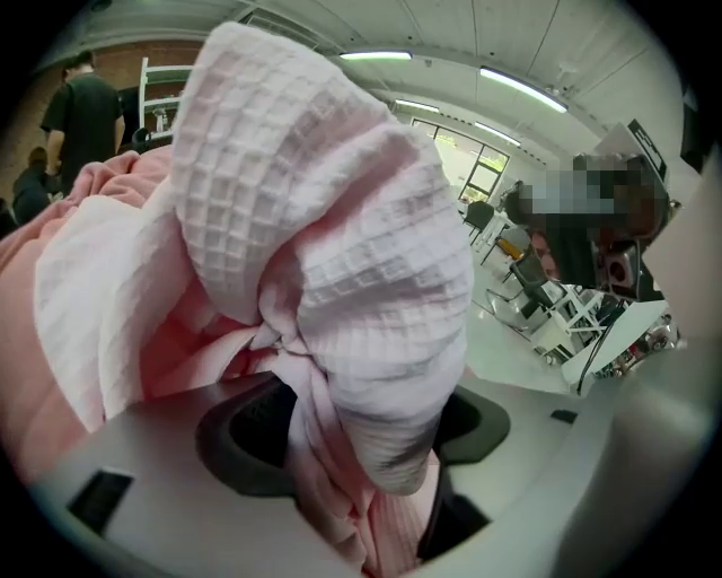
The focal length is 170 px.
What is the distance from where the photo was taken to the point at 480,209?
8.047 feet

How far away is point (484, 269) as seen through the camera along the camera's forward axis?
96.45 inches

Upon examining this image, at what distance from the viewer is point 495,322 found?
1.57 m

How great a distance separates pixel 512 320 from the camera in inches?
65.19

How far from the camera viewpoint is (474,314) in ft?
5.18

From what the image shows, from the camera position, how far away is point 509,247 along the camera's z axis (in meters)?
2.04

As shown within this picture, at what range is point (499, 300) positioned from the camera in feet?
6.15
